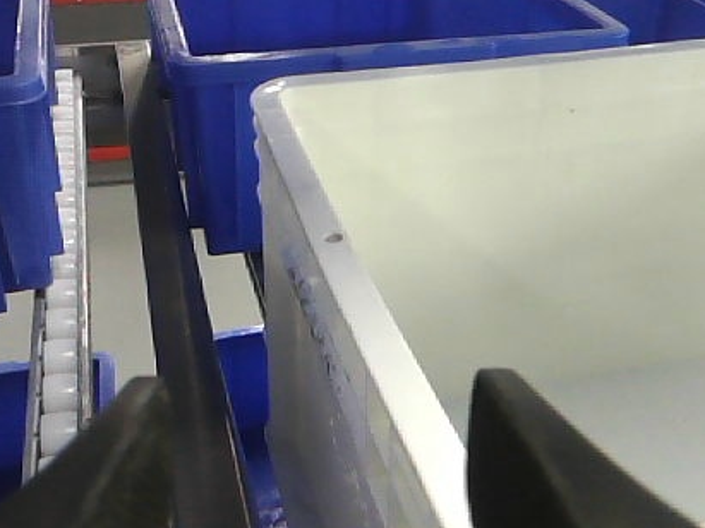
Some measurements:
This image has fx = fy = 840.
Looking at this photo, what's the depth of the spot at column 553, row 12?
about 71.7 cm
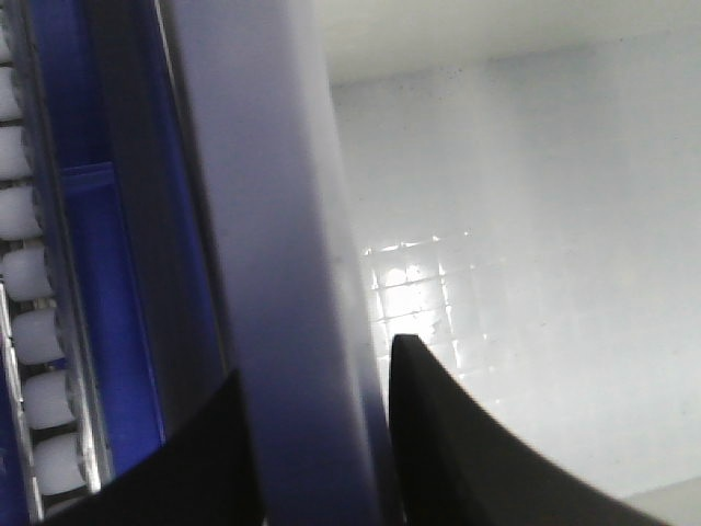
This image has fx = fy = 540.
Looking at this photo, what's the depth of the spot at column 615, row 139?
about 30.6 cm
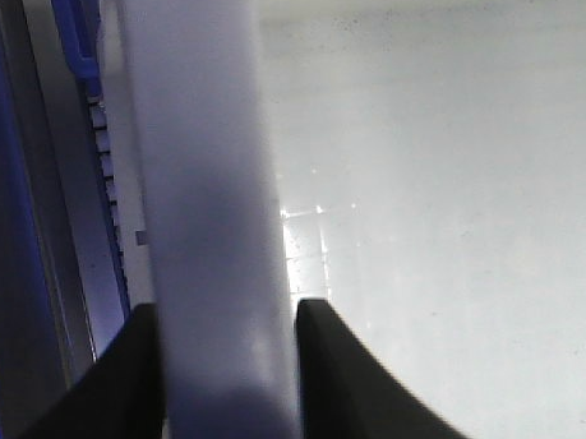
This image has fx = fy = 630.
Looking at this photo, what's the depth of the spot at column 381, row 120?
about 29.4 cm
